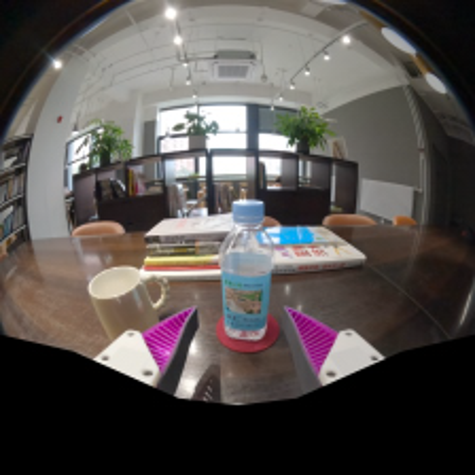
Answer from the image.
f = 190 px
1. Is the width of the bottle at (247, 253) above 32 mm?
yep
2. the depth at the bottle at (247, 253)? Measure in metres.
0.176
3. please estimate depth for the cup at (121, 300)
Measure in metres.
0.166
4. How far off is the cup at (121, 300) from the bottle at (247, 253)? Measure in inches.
5.8
